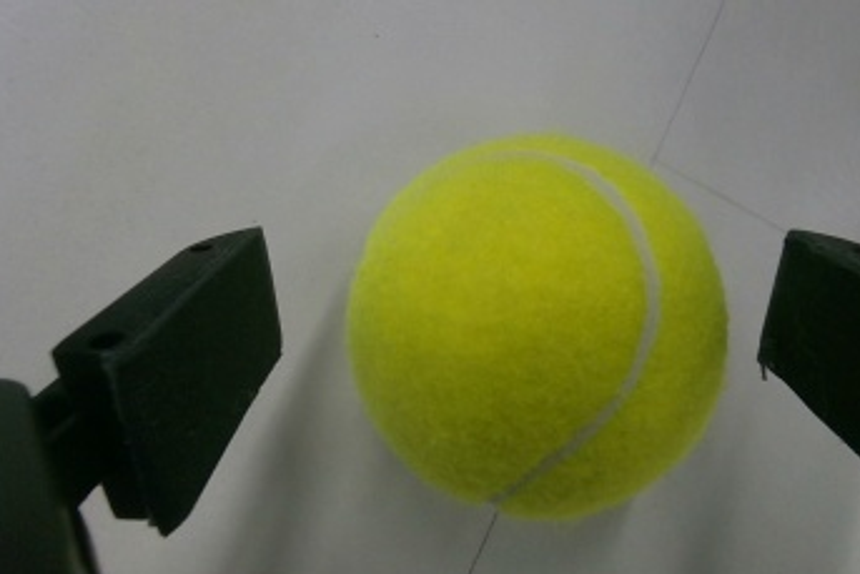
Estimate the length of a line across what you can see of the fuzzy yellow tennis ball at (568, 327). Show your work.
Physical size ≈ 5.8 cm
Opposite edges: (349, 327), (725, 327)
Size in pixels = 725 - 349 = 376 px
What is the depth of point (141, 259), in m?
0.125
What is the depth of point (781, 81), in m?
0.167
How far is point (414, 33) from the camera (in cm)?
15.1
